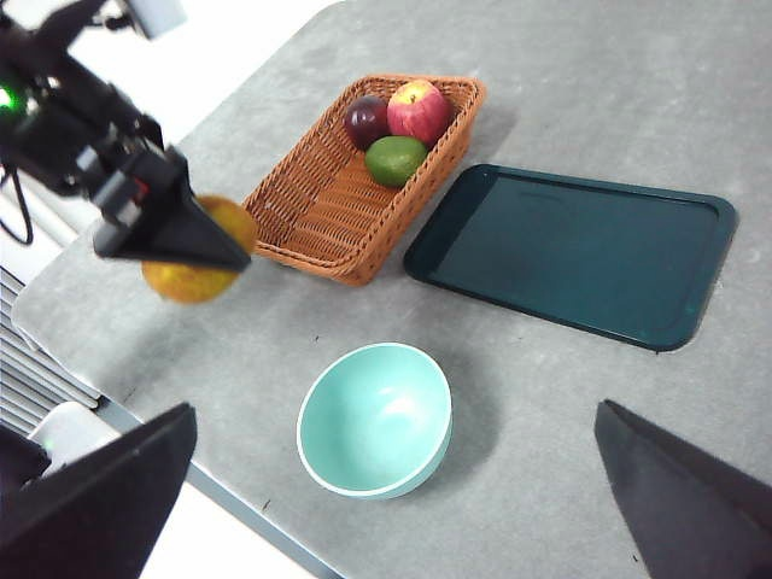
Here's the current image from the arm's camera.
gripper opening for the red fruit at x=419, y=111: 71 mm
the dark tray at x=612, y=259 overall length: 269 mm
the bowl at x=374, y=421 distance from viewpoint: 449 mm
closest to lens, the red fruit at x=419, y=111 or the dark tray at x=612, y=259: The dark tray
